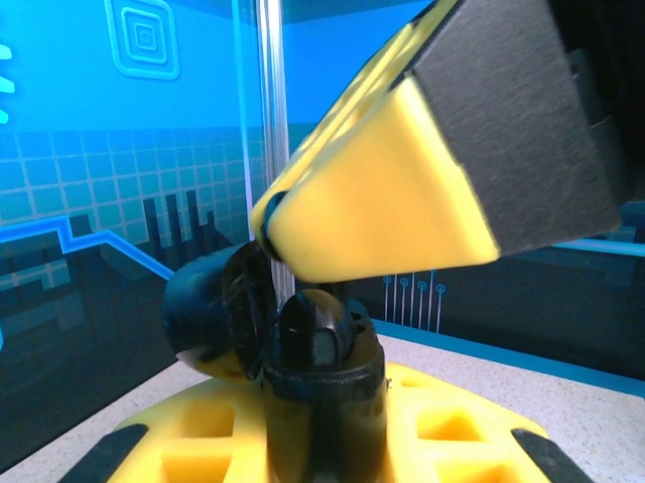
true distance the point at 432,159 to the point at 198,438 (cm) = 6
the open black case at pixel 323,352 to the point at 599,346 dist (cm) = 76
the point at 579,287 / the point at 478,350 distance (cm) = 20
